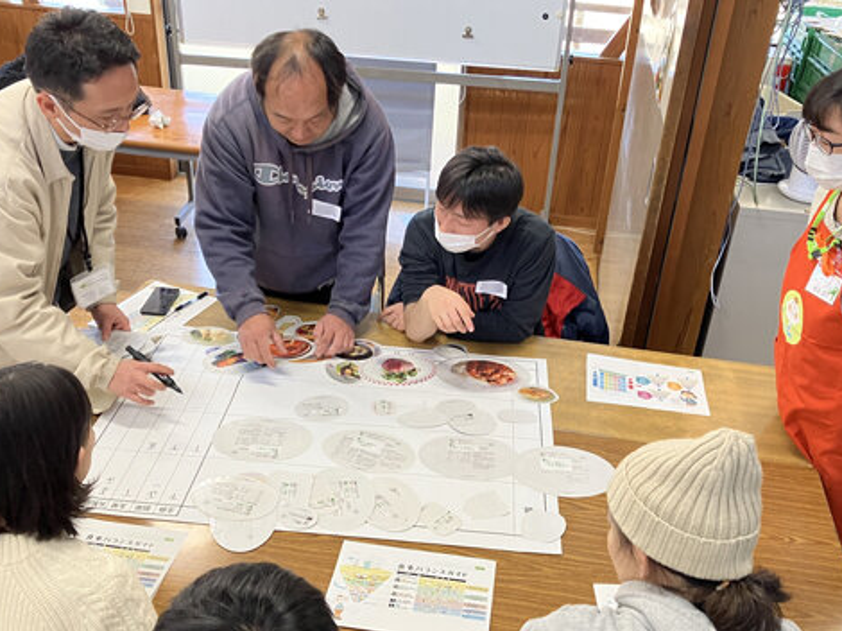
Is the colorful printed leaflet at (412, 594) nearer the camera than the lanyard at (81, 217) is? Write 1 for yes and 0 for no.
1
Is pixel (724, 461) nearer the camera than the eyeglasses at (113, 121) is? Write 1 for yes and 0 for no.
1
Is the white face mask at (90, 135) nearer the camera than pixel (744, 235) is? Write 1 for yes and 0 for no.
1
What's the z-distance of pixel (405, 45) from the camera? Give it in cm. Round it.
~432 centimeters
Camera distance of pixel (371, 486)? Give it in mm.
~1917 millimeters
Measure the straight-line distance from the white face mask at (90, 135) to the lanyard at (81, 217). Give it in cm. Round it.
~27 centimeters
